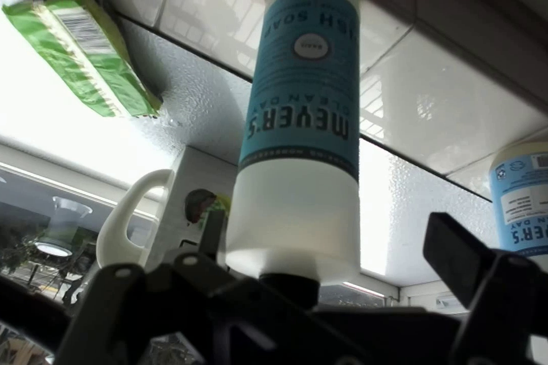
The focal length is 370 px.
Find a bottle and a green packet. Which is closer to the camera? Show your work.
Bottle: pixel (292, 236), depth ≈ 15.0 cm
Green packet: pixel (68, 29), depth ≈ 27.2 cm
Depths: 15.0 < 27.2
Closer to the camera: bottle
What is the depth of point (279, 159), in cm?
16.5
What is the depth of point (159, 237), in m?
0.362
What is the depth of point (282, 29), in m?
0.204
